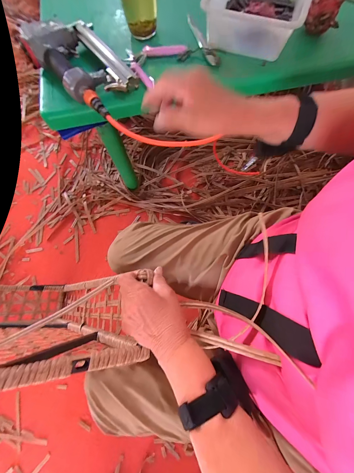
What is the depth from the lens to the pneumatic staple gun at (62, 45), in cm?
42.5
